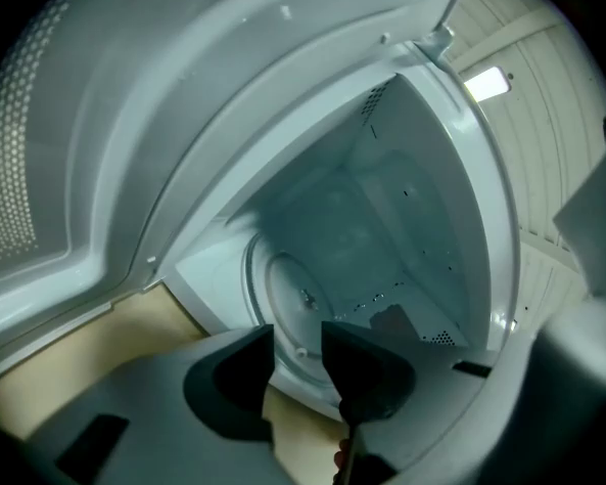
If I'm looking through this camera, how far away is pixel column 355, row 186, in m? 0.272 metres
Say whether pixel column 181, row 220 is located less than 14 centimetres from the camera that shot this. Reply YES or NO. YES
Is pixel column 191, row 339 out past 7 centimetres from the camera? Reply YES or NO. YES
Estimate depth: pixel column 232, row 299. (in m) 0.114 metres
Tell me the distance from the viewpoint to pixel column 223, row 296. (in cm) 10.8 centimetres
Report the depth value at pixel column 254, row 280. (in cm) 15.2 centimetres
